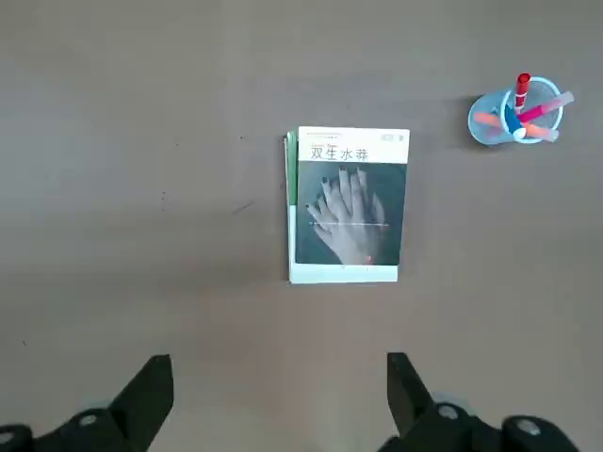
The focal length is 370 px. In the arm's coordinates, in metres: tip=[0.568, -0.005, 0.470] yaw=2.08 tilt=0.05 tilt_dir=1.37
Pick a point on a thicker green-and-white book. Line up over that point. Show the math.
Thicker green-and-white book: pixel (291, 212)
Going straight down, the gripper lands at: (288, 222)
Offset right in the image ≈ 0.005 m
Offset up in the image ≈ 0.017 m
Image right, in the arm's axes = (cos(yaw), sin(yaw)) = (cos(2.08), sin(2.08)) = (-0.487, 0.873)
Image up, in the arm's axes = (-sin(yaw), cos(yaw)) = (-0.873, -0.487)
Move = offset right × image right + offset up × image up = 0.005 × (-0.487, 0.873) + 0.017 × (-0.873, -0.487) = (-0.017, -0.004) m
Goal = tip + move = (0.568, -0.005) + (-0.017, -0.004) = (0.551, -0.009) m
Distance to move = √((-0.017)² + (-0.004)²) = 0.017 m
Lined up before moving (within 0.02 m)? 0.017 < 0.02, so yes
